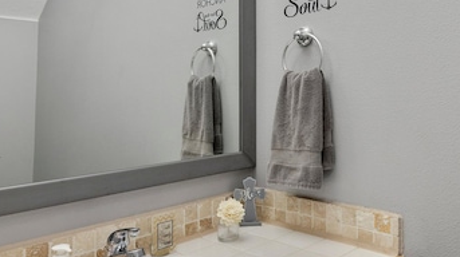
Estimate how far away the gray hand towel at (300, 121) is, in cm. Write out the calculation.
Endpoints: (312, 68), (298, 190)
True span ~ 37.6 cm
Span in the image = sqrt((312 - 298)**2 + (190 - 68)**2) = 123 px
Focal length ~ 400 px
Distance = focal length * true span / span in the image = 400 * 37.6 / 123 = 122.3 cm
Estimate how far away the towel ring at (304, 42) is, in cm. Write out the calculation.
Endpoints: (308, 27), (283, 70)
True span ~ 15.9 cm
Span in the image = sqrt((308 - 283)**2 + (70 - 27)**2) = 50 px
Distance = focal length * true span / span in the image = 400 * 15.9 / 50 = 127.2 cm
